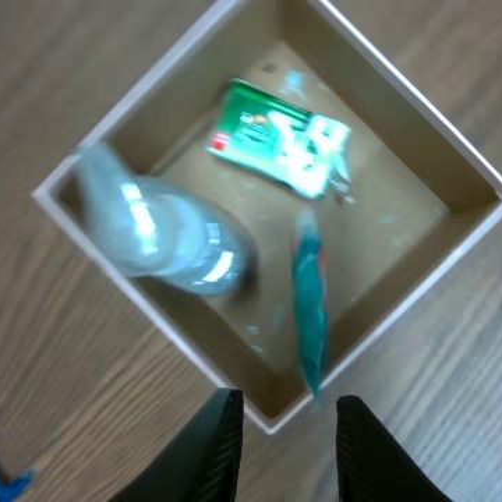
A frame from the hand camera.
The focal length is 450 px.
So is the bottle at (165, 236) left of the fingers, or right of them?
left
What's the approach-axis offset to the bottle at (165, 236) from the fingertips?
About 0.102 metres along the axis.
